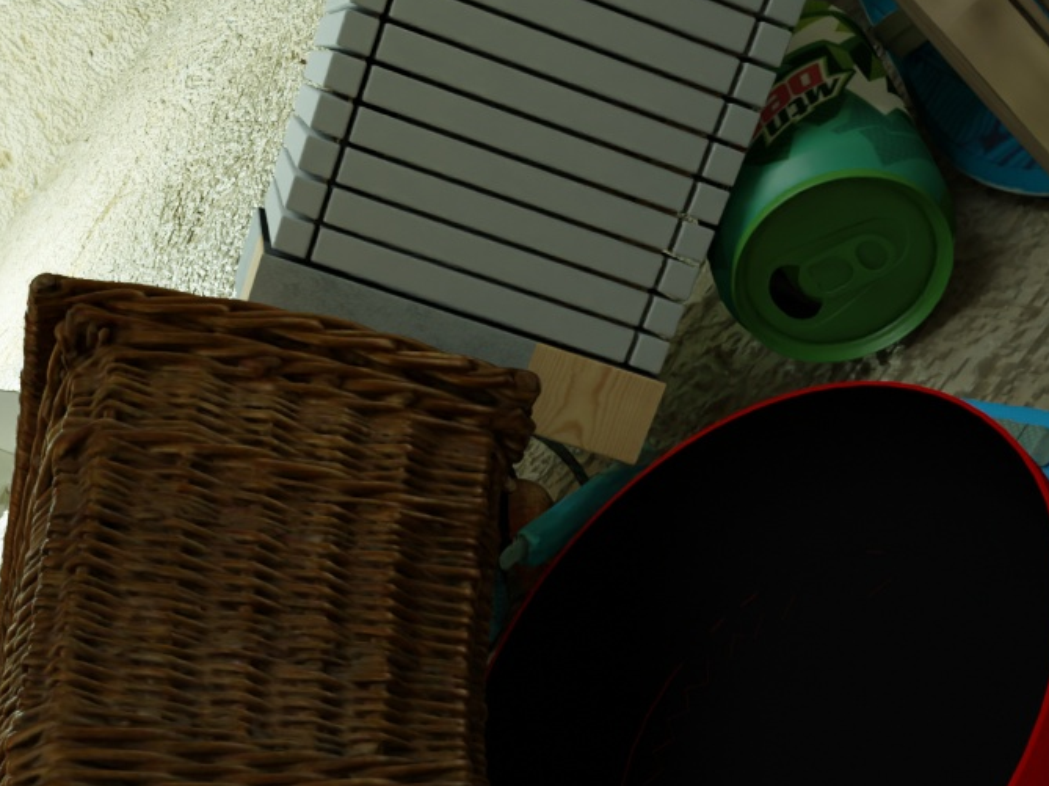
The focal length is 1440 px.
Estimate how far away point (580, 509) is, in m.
0.518
